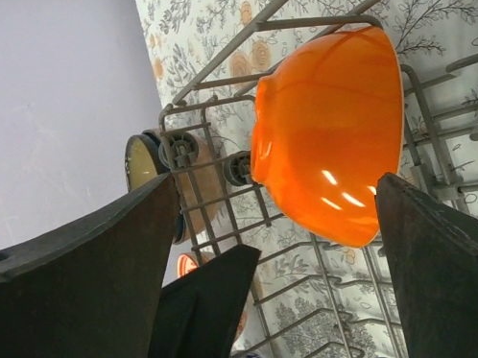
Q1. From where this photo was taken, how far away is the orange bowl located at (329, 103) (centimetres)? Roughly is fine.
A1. 18

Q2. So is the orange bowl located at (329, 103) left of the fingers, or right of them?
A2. right

